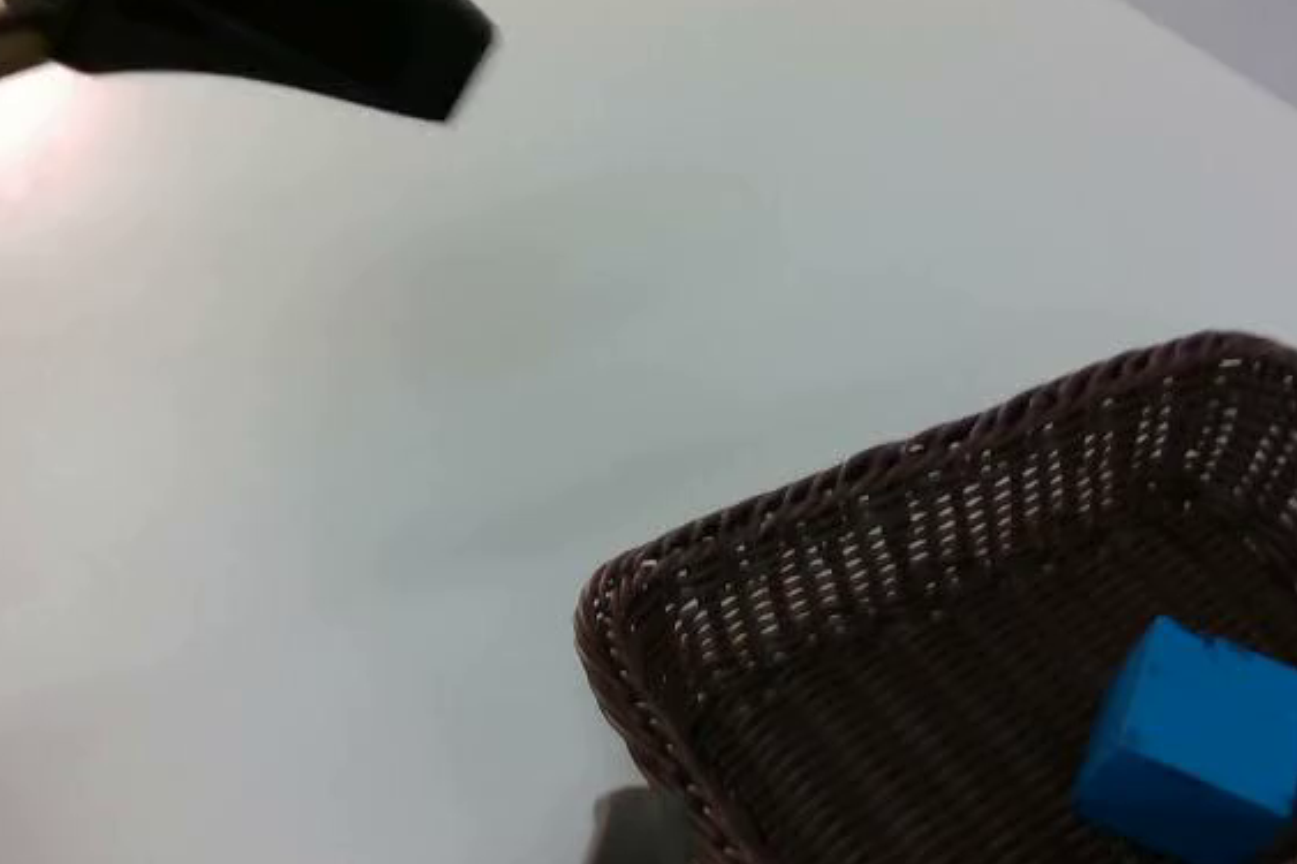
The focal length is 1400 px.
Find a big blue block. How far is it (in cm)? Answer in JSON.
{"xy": [1196, 756], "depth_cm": 41.2}
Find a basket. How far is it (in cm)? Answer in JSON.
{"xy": [862, 662], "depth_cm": 49.9}
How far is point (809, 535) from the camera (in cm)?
48.3
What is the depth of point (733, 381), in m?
0.604
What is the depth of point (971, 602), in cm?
51.5
